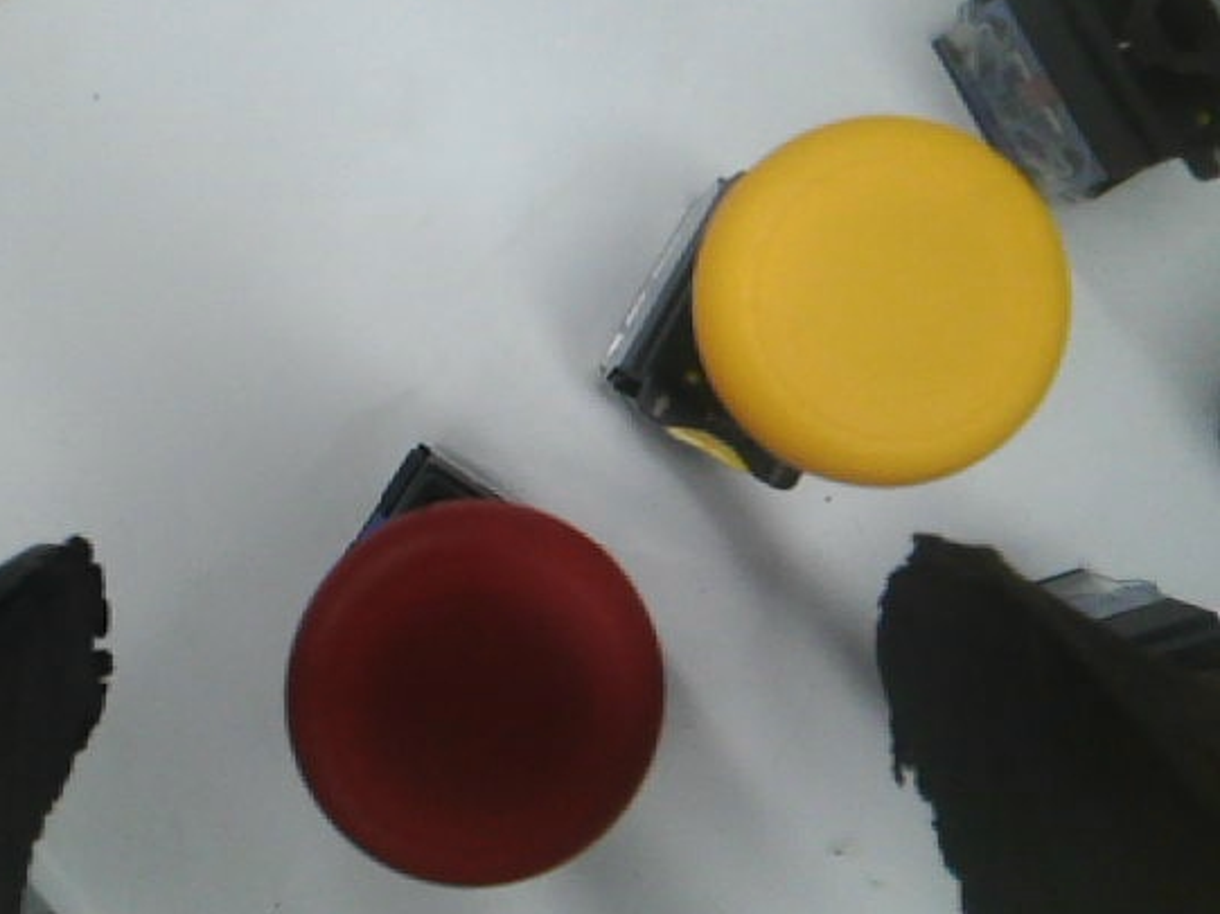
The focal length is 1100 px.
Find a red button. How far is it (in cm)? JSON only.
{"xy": [472, 691], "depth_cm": 10.9}
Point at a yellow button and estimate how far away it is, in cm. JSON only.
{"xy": [880, 299], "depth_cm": 11.2}
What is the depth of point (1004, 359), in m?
0.112
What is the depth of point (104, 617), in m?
0.116
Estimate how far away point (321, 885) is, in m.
0.182
